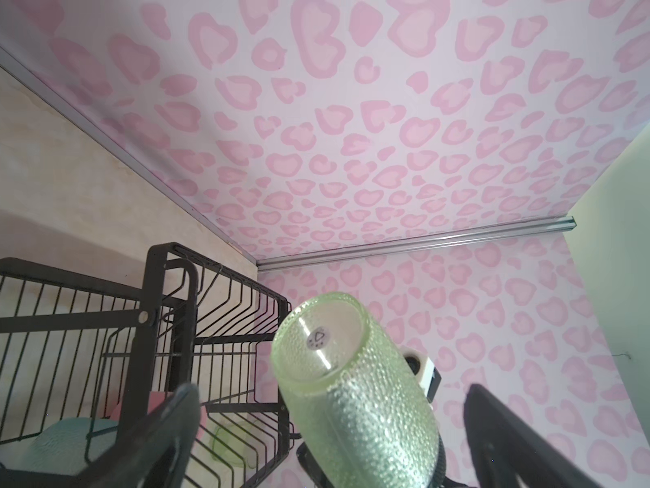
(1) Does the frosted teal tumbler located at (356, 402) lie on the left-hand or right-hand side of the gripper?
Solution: right
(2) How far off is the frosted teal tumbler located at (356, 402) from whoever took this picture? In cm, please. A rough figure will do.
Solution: 13 cm
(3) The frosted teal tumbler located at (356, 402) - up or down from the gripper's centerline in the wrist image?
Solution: down
